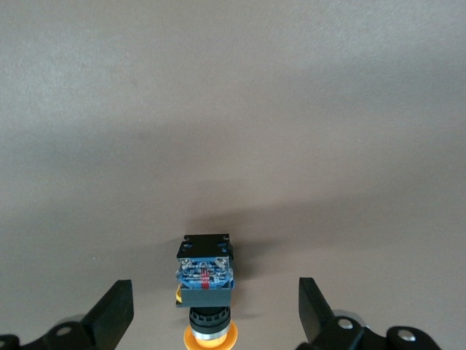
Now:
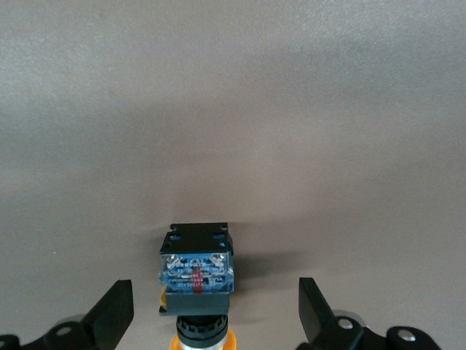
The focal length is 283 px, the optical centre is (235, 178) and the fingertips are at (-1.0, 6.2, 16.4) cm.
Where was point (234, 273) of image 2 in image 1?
[234, 272]
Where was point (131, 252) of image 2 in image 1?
[152, 255]
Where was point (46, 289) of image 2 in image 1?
[85, 287]
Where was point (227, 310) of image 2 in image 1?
[229, 303]
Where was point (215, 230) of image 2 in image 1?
[219, 240]
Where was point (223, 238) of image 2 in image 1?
[225, 245]
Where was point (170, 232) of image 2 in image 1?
[184, 242]
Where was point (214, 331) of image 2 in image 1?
[219, 320]
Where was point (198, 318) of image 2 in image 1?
[206, 309]
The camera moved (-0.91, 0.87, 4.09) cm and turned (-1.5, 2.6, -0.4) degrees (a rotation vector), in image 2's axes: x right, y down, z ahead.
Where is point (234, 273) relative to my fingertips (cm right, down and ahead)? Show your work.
Same point in image 1: (234, 272)
Lens distortion: small, but there's too little parallax to triangulate reliably
Depth by eye ≈ 17.1 cm
Right of the camera = (x − centre x) × depth / focal length = (234 − 235) × 17.1 / 283 = -0.1 cm
Down from the camera = (y − centre y) × depth / focal length = (273 − 178) × 17.1 / 283 = 5.7 cm
From the fingertips = (right, down, depth) − fingertips = (-0.1, 5.7, 17.1) − (-1.0, 6.2, 16.4) = (0.9, -0.5, 0.7) cm
Between the fingers? maybe
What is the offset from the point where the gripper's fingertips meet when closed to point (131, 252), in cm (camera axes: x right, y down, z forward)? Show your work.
Same point in image 1: (152, 255)
Lens distortion: small
With the camera's turn undone = (152, 255) rotated by (1.5, -2.6, 0.4) degrees = (138, 248)
Parallax in x = 138 − 131 = 7 px, too small to triangulate
Depth by eye ≈ 16.2 cm
Right of the camera = (x − centre x) × depth / focal length = (131 − 235) × 16.2 / 283 = -6.0 cm
Down from the camera = (y − centre y) × depth / focal length = (252 − 178) × 16.2 / 283 = 4.2 cm
From the fingertips = (right, down, depth) − fingertips = (-6.0, 4.2, 16.2) − (-1.0, 6.2, 16.4) = (-5.0, -2.0, -0.2) cm
Between the fingers? no
